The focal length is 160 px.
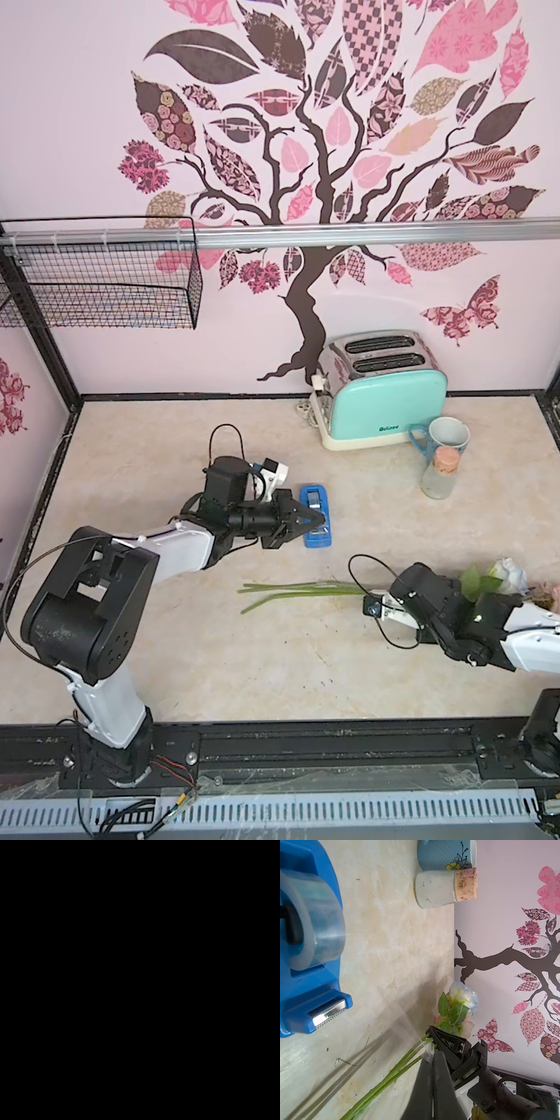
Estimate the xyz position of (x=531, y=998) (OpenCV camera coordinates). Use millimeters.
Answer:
(466, 73, 622)

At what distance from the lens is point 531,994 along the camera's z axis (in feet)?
2.027

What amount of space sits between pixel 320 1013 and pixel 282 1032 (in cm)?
2.5

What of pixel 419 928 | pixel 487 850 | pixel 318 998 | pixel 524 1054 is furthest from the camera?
pixel 524 1054

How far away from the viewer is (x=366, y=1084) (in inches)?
8.79

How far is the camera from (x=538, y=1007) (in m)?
0.618

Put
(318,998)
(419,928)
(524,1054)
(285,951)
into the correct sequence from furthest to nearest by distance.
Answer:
(524,1054) > (419,928) > (318,998) > (285,951)

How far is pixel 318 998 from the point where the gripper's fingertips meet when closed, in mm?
94

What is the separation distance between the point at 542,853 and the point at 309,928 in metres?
0.738

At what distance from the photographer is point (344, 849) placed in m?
0.164

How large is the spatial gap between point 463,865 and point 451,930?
1.012 feet

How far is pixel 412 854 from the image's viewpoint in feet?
0.935

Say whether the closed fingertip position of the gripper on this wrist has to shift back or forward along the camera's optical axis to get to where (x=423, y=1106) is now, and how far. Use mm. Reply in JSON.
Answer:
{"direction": "back", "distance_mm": 36}

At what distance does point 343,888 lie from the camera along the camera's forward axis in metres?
0.167

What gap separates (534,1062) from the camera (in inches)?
26.95

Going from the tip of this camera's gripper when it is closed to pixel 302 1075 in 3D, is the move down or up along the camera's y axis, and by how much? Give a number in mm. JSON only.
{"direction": "down", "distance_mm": 31}

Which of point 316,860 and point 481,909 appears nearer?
point 316,860

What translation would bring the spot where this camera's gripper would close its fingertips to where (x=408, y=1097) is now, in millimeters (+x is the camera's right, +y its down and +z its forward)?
(-30, 187, 248)

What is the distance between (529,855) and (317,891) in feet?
2.339

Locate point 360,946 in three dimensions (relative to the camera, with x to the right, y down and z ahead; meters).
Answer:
(-0.071, -0.038, 0.194)

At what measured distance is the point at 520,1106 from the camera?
0.712 ft

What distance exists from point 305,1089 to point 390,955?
17.2cm

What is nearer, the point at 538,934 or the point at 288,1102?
the point at 288,1102

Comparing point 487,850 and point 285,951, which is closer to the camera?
point 285,951

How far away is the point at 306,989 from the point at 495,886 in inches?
26.97

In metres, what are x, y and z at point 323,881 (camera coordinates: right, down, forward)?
(-0.055, -0.053, 0.093)

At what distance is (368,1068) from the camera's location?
0.736 feet
